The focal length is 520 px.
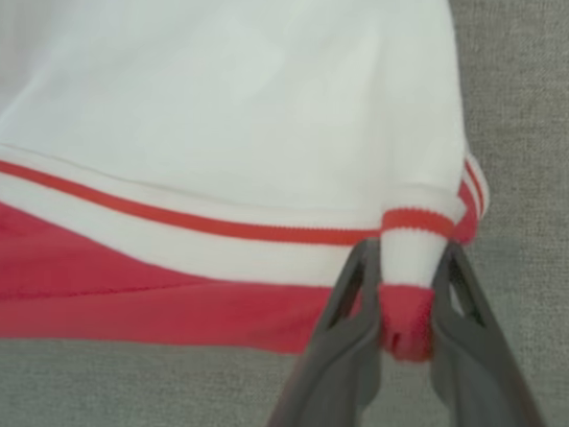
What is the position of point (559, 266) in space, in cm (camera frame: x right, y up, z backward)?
(8.0, -1.6, -14.0)

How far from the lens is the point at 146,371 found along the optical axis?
19.7 cm

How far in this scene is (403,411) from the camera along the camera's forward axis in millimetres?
157

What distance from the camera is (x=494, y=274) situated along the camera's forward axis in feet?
0.48

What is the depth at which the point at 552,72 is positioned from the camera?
14.4cm

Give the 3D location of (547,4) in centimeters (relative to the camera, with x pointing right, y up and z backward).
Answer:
(8.0, 6.4, -14.6)

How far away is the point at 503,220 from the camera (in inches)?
5.78

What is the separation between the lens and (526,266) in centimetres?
14.4

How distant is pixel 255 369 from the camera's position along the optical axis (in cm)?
18.0

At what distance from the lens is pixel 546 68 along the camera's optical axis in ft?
0.47

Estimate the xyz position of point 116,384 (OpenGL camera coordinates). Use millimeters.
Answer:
(-60, -62, -202)

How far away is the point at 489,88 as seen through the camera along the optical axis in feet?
0.50
